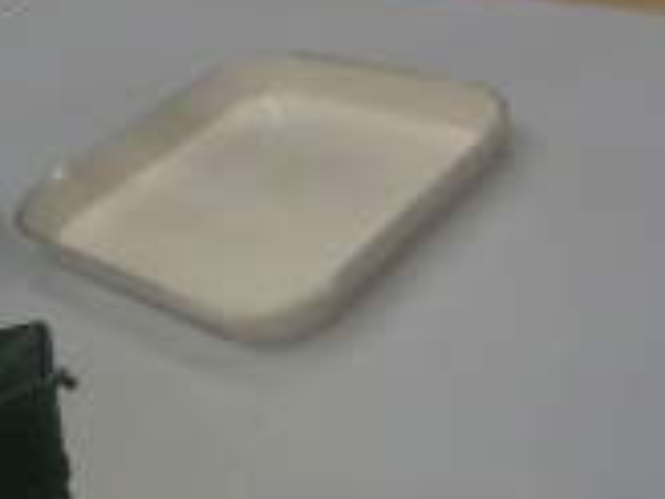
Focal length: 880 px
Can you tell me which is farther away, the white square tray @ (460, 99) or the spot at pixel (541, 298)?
I think the white square tray @ (460, 99).
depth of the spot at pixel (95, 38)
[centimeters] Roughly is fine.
About 53 cm.
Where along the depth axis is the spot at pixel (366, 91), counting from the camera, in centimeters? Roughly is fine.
It's about 38 cm away.
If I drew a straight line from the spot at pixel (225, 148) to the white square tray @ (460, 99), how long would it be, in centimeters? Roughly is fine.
approx 10 cm
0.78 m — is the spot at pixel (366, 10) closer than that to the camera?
yes
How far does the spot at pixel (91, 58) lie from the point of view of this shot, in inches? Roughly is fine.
Roughly 20 in.
